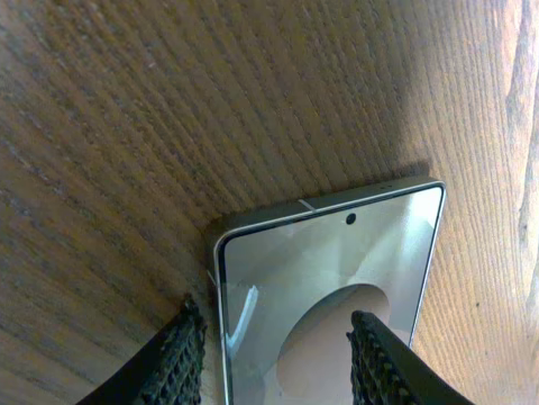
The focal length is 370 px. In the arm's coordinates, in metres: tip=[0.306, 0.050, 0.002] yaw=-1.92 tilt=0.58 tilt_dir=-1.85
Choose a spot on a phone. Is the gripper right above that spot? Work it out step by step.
Phone: pixel (310, 249)
Going straight down, the gripper lands at: (271, 318)
Gap right in the picture ~ 0.011 m
Gap up in the picture ~ 0.019 m
Picture right, in the arm's axes = (cos(yaw), sin(yaw)) = (cos(-1.92), sin(-1.92)) = (-0.342, -0.940)
Picture up, in the arm's axes = (-sin(yaw), cos(yaw)) = (0.940, -0.342)
Move = gap right * picture right + gap up * picture up = 0.011 * (-0.342, -0.940) + 0.019 * (0.940, -0.342) = (0.014, -0.017) m
Target = tip + move = (0.306, 0.050) + (0.014, -0.017) = (0.320, 0.033) m
Distance to move = sqrt(0.014**2 + (-0.017)**2) = 0.022 m
Lined up (within 0.02 m)? 0.022 >= 0.02, so no
